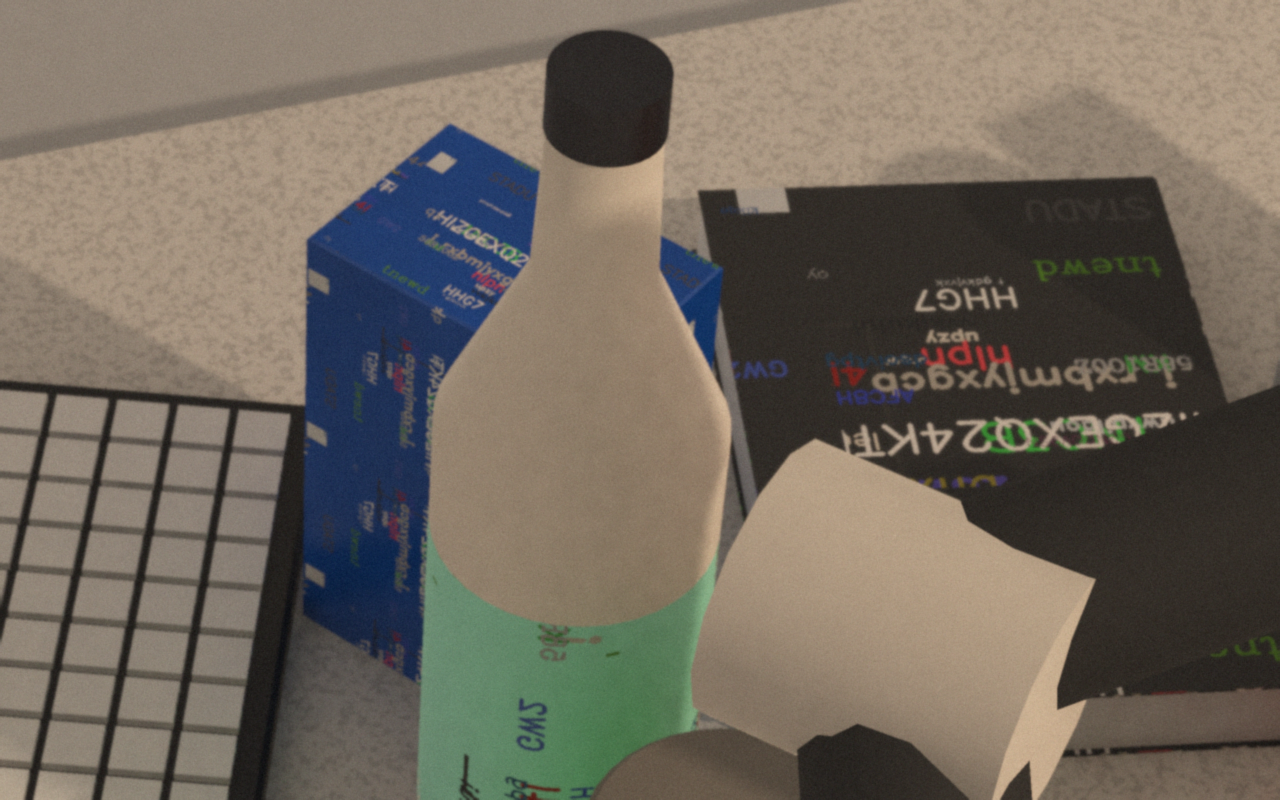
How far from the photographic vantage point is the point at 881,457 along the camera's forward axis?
123.0 centimetres

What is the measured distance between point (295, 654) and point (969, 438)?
8.70 inches

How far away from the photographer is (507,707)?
1.03 meters

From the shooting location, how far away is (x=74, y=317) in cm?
129.1

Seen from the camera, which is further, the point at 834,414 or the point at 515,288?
the point at 834,414

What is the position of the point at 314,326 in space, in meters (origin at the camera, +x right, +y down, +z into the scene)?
(-0.092, -0.021, 1.117)

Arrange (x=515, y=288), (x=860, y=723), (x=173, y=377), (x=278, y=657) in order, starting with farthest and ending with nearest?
(x=173, y=377), (x=278, y=657), (x=515, y=288), (x=860, y=723)

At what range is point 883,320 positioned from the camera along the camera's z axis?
1275 mm

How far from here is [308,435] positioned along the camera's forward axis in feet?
3.77

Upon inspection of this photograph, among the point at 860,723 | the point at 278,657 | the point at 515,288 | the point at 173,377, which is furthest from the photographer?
the point at 173,377

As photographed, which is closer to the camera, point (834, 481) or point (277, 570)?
point (834, 481)

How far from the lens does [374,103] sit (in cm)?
137.7

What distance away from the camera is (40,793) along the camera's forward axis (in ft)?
3.69

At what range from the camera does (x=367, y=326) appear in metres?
1.10

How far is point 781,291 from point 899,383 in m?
0.05

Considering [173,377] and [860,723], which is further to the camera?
[173,377]

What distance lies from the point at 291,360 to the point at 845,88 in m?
0.24

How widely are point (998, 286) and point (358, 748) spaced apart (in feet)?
0.89

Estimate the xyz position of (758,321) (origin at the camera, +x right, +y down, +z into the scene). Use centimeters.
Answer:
(3.8, -2.5, 127.1)

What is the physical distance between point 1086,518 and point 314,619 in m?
0.51

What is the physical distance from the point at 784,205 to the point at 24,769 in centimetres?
33.3

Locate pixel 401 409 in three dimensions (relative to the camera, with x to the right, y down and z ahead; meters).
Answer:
(-0.067, 0.003, 1.114)

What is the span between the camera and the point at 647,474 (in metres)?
0.98
